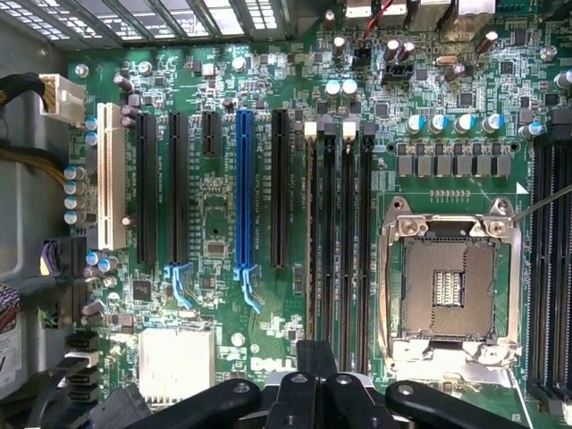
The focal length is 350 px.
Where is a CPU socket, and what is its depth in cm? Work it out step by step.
Position in the image: (450, 287)
Opposite edges: (448, 377), (449, 215)
Span in pixels = sqrt((449 - 448)^2 + (377 - 215)^2) = 162 px
Real span ≈ 8.9 cm
Distance from the camera = focal length * real span / span in pixels = 350 * 8.9 / 162 = 19.2 cm
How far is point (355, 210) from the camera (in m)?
0.203
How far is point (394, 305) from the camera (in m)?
0.203
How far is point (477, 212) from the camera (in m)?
0.197
